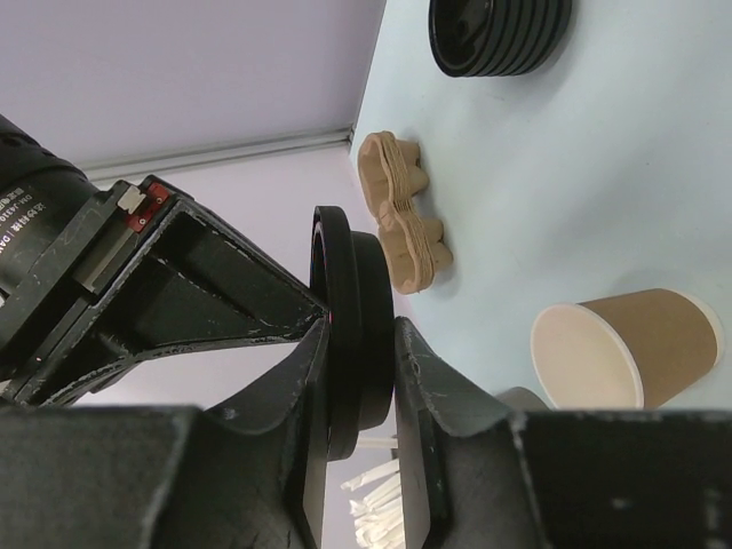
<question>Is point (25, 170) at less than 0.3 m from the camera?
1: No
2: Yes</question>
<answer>2</answer>
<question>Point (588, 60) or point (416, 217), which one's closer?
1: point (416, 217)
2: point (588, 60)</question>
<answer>2</answer>
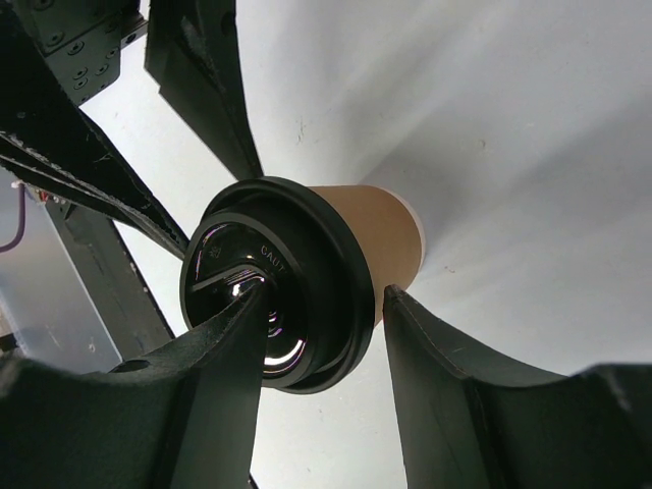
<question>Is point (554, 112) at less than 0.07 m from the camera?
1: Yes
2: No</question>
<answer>2</answer>
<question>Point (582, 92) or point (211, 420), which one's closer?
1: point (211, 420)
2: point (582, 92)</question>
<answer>1</answer>
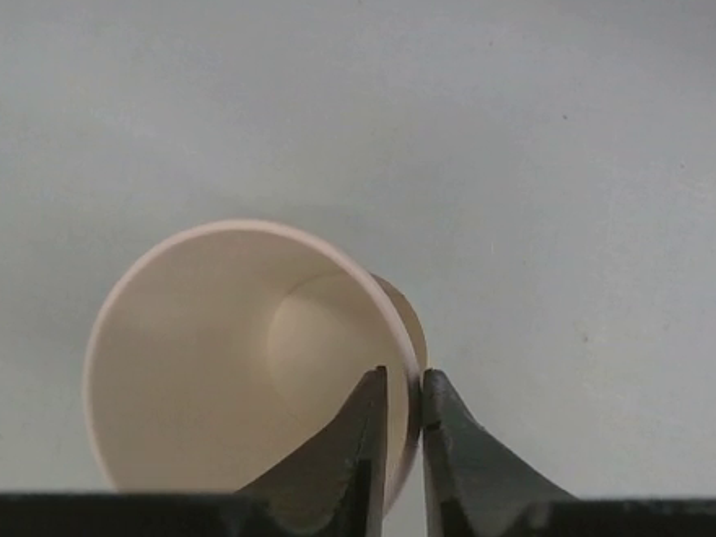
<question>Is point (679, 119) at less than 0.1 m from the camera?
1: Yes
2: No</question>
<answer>2</answer>
